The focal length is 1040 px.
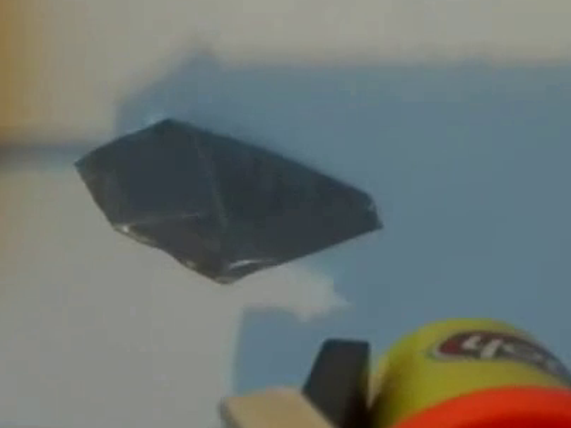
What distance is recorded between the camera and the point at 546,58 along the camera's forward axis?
0.241 metres

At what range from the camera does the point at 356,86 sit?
247 mm

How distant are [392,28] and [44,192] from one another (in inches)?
3.84

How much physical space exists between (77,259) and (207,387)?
50 millimetres

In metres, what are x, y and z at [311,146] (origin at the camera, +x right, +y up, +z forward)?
(0.006, 0.017, 0.255)

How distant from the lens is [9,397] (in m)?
0.293

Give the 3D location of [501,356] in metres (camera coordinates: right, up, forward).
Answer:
(0.031, -0.021, 0.148)

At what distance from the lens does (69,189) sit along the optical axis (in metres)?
0.265

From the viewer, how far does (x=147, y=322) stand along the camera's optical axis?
27.9 cm

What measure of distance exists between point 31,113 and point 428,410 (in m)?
0.160

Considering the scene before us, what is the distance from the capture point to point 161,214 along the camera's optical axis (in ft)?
0.872

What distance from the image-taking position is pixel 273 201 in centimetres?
26.2

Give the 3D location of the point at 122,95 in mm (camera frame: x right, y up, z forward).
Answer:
(-40, 29, 254)

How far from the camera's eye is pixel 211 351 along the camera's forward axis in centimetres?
28.1

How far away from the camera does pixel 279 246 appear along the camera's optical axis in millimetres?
267
